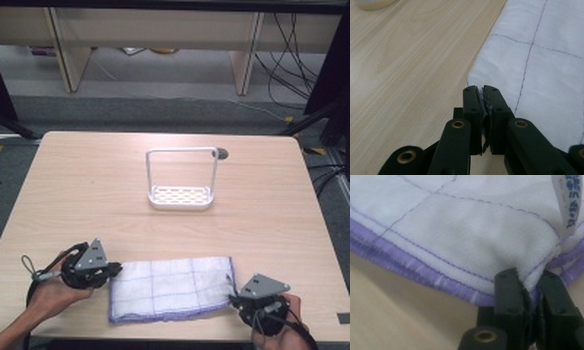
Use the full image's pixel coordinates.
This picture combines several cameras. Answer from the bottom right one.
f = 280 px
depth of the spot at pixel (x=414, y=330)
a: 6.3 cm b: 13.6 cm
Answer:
b
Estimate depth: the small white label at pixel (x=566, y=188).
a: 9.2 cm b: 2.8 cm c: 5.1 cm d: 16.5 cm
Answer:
a
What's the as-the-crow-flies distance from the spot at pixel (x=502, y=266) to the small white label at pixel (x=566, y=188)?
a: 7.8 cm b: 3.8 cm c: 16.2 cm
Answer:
b
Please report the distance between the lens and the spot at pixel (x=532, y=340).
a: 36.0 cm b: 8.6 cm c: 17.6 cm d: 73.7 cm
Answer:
b
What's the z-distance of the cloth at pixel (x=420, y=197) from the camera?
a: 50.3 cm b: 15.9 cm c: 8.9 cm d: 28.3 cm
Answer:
b
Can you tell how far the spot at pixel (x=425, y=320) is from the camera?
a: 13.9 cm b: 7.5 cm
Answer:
a
